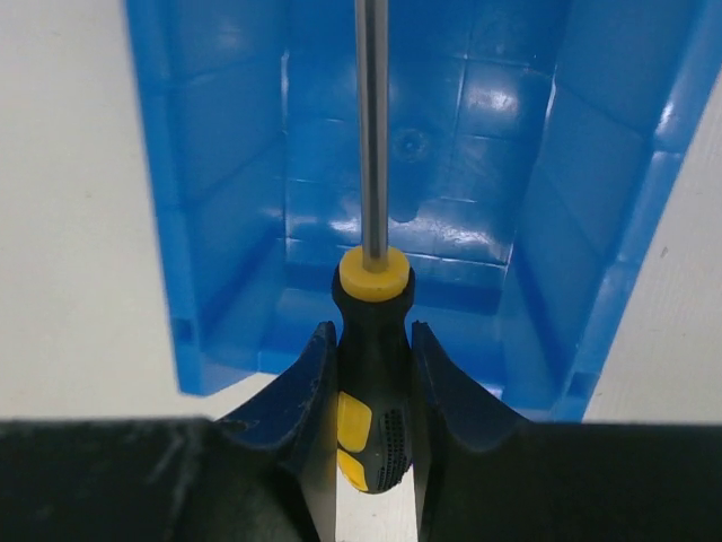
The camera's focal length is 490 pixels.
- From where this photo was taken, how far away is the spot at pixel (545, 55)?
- 223 mm
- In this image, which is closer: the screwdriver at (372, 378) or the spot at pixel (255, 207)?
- the screwdriver at (372, 378)
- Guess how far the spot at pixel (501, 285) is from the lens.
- 279 mm
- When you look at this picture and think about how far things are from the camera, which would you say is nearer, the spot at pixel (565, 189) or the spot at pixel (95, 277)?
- the spot at pixel (565, 189)
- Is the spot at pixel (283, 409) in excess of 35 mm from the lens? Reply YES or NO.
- YES
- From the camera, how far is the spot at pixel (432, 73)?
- 235 mm
